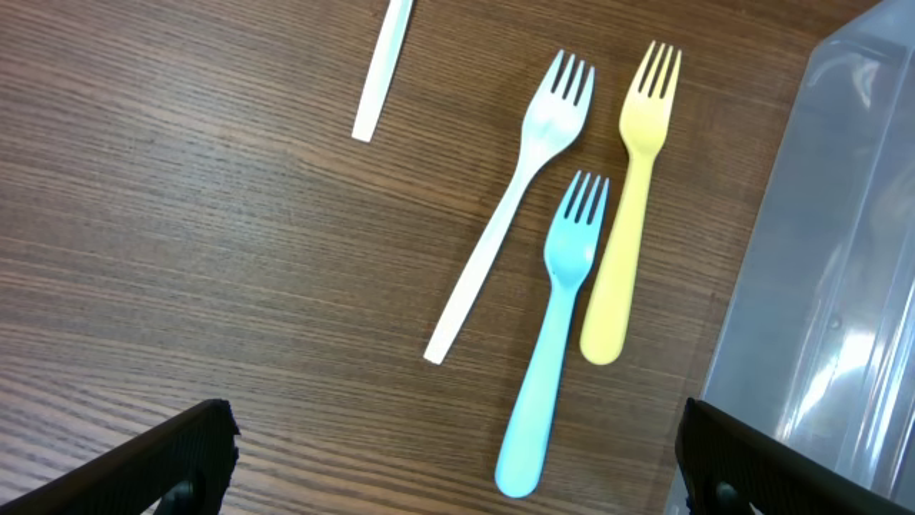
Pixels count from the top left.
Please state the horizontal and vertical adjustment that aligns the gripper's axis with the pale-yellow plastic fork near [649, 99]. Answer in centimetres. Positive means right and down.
9.7, -4.2

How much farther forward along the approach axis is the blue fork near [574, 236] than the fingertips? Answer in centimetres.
13.9

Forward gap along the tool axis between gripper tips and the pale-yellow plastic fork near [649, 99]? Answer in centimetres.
17.4

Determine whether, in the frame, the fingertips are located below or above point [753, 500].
above

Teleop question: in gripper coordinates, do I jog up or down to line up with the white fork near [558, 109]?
up

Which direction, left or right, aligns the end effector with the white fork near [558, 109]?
right

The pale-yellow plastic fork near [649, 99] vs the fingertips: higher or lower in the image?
higher

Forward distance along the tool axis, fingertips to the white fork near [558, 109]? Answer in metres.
0.158

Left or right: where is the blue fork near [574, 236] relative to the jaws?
right

